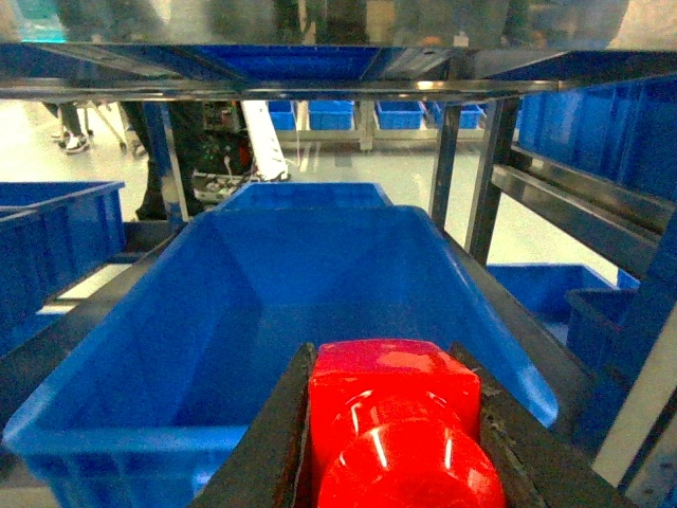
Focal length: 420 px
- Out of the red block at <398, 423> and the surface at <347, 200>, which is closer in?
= red block at <398, 423>
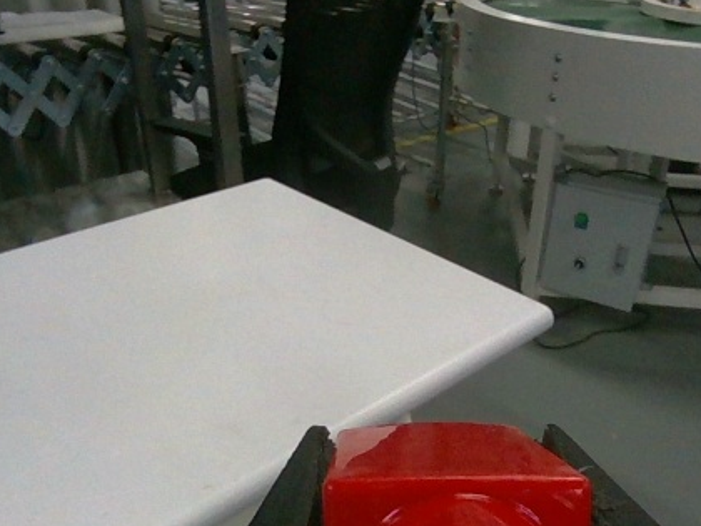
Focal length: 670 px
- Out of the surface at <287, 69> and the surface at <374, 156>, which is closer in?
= surface at <287, 69>
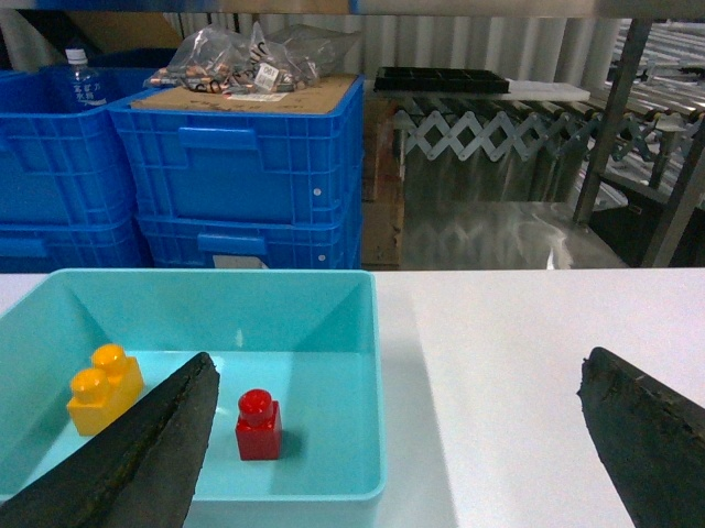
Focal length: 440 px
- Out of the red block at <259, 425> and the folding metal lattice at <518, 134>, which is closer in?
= red block
